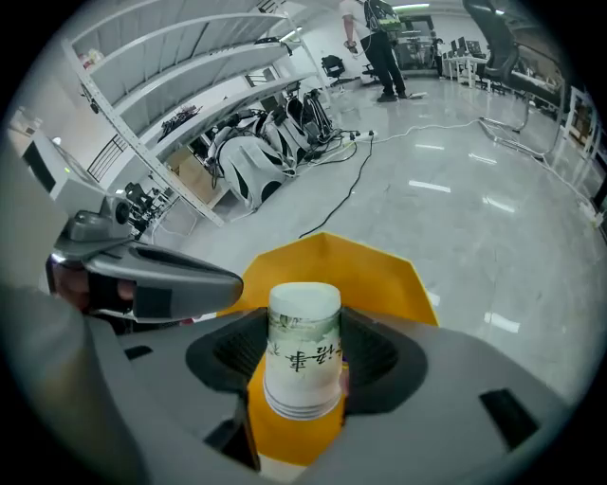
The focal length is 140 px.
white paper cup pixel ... (x=303, y=353)
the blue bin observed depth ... Not in this picture.
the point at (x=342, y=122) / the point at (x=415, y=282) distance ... 68.0 inches.
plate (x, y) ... Not in frame.
